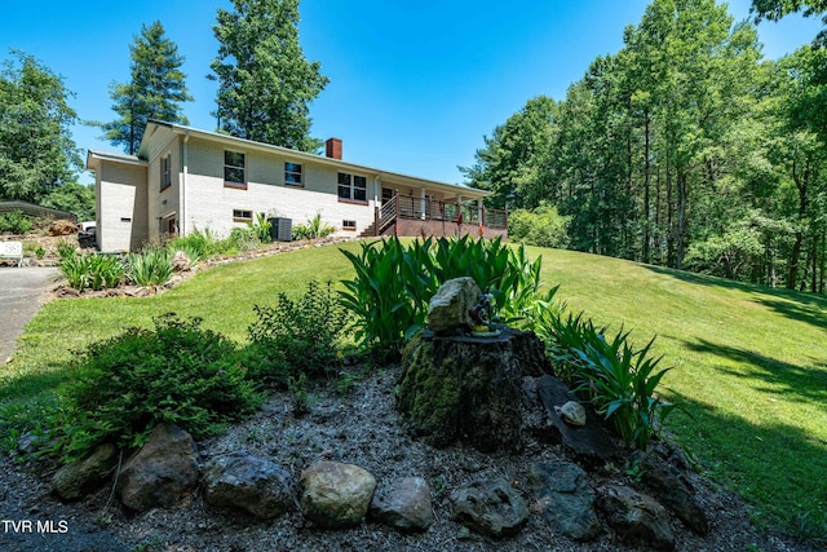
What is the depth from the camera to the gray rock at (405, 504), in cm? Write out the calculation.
Edges: (369, 511), (434, 511)
Actual span across the view: about 33.3 cm
Span in pixels = 434 - 369 = 65 px
Focal length: about 380 px
Distance = focal length * actual span / span in pixels = 380 * 33.3 / 65 = 194.7 cm
